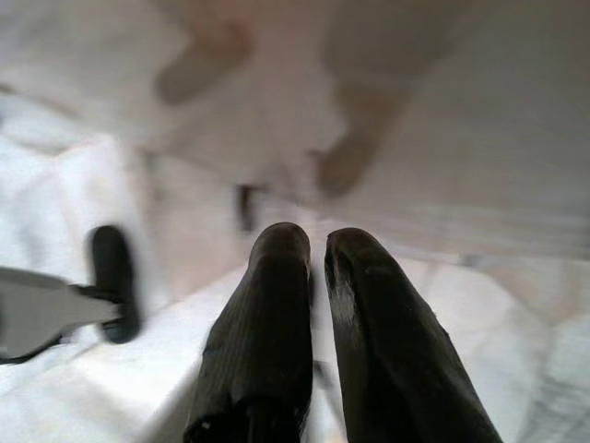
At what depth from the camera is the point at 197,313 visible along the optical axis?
633 millimetres

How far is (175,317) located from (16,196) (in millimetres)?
340

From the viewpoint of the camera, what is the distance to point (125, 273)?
61.1 centimetres

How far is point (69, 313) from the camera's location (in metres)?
0.562

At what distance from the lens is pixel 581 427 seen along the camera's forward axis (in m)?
0.658

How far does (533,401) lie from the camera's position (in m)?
0.656

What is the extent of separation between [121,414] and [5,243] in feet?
1.164

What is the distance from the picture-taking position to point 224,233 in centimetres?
62.3

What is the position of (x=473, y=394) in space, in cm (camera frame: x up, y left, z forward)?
(-3.3, -3.3, 6.9)

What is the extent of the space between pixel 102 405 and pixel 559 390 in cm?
80.2

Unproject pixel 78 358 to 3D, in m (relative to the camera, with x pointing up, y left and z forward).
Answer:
(-0.247, 0.370, 0.636)

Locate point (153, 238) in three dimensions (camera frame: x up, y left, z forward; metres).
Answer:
(-0.039, 0.237, 0.628)

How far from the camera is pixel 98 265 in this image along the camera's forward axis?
1.973 ft

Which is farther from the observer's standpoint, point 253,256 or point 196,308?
point 196,308

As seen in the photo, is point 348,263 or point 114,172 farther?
point 114,172

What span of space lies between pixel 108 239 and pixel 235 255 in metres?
0.209

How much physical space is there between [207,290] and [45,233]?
0.294 m

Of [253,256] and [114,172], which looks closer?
[253,256]

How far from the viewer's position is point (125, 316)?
23.64 inches

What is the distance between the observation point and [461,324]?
2.125ft

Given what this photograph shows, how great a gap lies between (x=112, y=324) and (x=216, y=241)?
207 millimetres
